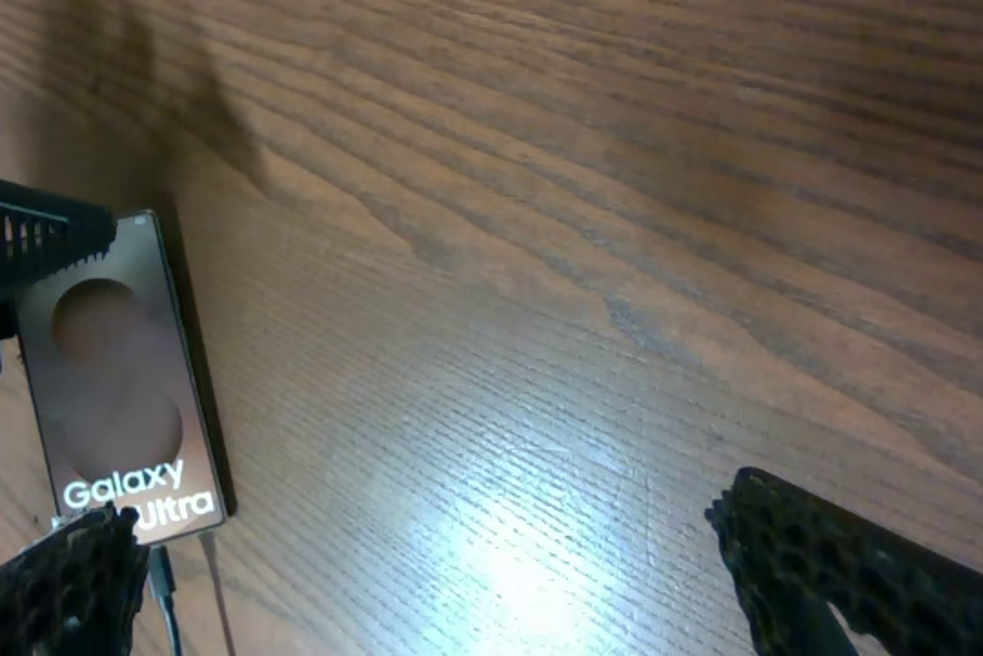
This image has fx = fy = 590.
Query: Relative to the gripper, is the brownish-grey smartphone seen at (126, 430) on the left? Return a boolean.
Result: true
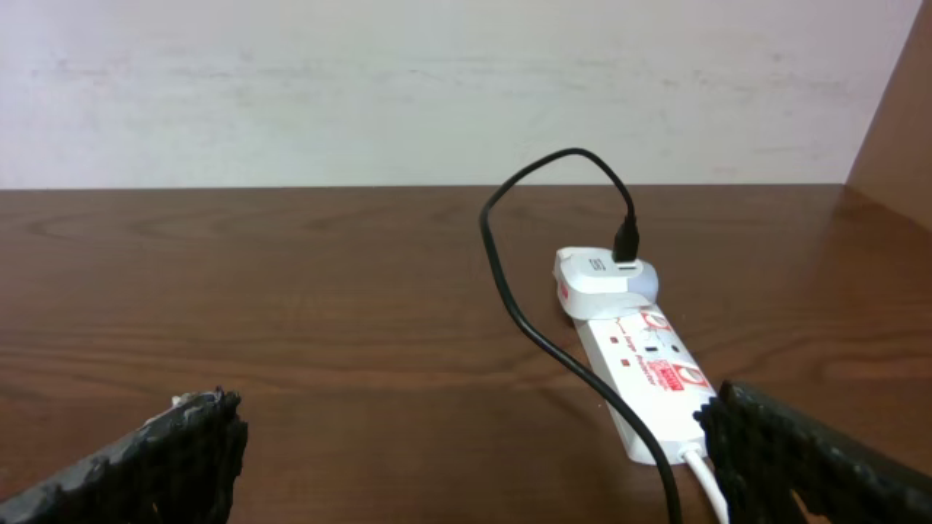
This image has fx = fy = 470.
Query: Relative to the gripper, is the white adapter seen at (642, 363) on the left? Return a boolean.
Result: false
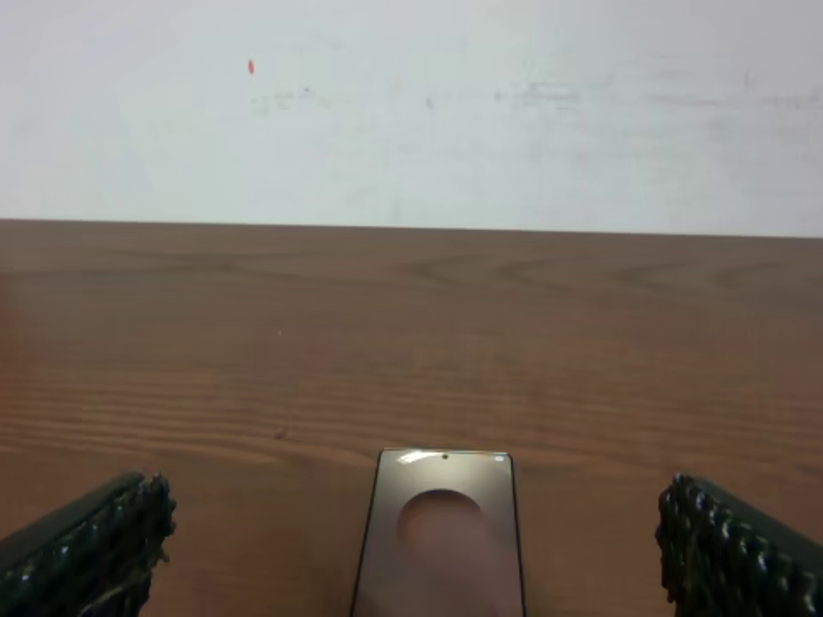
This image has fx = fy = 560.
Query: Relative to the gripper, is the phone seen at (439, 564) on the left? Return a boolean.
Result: false
